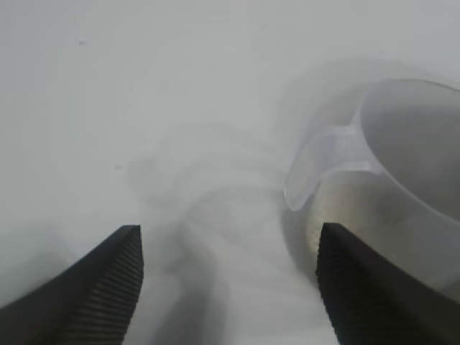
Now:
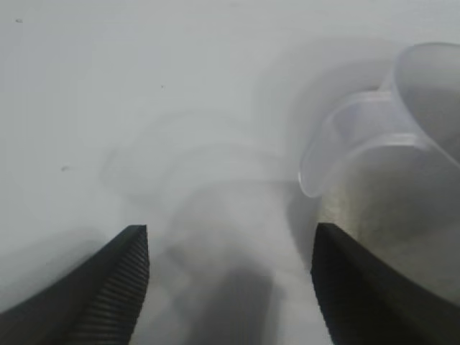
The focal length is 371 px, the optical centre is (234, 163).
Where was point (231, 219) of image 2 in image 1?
[232, 221]
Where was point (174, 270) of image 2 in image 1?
[180, 261]
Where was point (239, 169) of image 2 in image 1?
[243, 178]
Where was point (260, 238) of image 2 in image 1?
[257, 239]
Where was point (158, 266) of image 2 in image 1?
[167, 257]
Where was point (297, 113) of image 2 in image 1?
[301, 129]
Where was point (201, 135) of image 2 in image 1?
[212, 146]
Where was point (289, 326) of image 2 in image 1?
[275, 315]
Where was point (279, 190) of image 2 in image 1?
[278, 198]
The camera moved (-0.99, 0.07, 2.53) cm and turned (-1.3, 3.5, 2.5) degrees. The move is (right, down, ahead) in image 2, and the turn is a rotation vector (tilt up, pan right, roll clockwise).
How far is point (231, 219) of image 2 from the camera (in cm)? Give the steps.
Same point in image 1: (232, 221)
Lens distortion: small
Without the rotation = (232, 221) rotated by (1.3, -3.5, -2.5) degrees = (212, 213)
Disparity in x = 212 − 231 = -19 px
Pixels from centre = 212 − 234 = -22 px
Depth = (focal length × move right − pixels from centre × move ahead) / disparity = (371 × (-0.99) − (-22) × 2.53) / (-19) = (-367.29 − (-55.66)) / (-19) = -311.63 / (-19) = 16.4 cm
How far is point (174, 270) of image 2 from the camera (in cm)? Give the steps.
Same point in image 1: (180, 261)
Lens distortion: small
Without the rotation = (180, 261) rotated by (1.3, -3.5, -2.5) degrees = (161, 256)
Disparity in y = 256 − 270 = -14 px
Pixels from centre = 256 − 163 = 93 px
Depth = (focal length × move down − pixels from centre × move ahead) / disparity = (371 × 0.07 − 93 × 2.53) / (-14) = (25.97 − 235.29) / (-14) = -209.32 / (-14) = 15.0 cm
